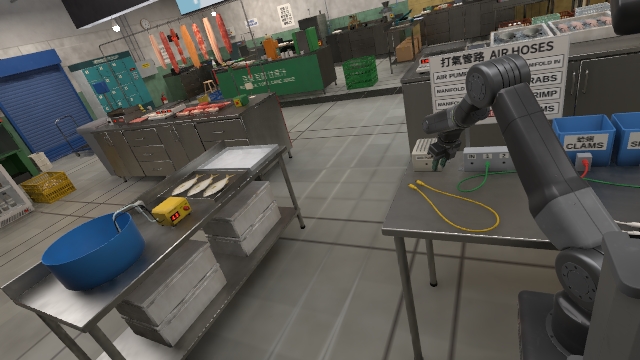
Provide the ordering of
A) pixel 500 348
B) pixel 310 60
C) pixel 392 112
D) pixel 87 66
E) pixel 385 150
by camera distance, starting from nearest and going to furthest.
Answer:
pixel 500 348 → pixel 385 150 → pixel 392 112 → pixel 310 60 → pixel 87 66

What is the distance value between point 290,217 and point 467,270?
4.307 ft

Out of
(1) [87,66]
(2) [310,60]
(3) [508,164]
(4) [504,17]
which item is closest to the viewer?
(3) [508,164]

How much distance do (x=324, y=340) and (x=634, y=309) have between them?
5.426 feet

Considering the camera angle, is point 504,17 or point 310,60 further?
point 504,17

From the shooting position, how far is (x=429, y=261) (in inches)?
72.63

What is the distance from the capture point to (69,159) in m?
7.243

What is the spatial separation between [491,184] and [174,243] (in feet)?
4.733

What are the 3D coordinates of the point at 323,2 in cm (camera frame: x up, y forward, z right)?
(500.8, 921.9, 9.9)

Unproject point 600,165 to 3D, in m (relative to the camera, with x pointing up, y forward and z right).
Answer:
(0.051, 1.160, 0.995)

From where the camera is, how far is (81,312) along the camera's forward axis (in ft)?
4.319

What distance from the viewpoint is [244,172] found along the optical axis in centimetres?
210.1

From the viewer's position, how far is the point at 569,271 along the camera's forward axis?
65.5cm

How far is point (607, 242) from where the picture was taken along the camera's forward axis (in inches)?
15.20

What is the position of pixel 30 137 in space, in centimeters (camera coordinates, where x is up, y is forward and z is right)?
(92.0, 707.6, -626.9)

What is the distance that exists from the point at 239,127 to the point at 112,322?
6.518 feet

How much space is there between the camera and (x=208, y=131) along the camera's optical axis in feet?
11.798

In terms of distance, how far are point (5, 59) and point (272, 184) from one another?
22.901 ft

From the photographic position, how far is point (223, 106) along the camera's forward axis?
3663mm

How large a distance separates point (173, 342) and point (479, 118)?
5.982 feet

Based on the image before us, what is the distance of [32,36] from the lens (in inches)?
281.28

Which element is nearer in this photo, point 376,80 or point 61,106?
point 376,80
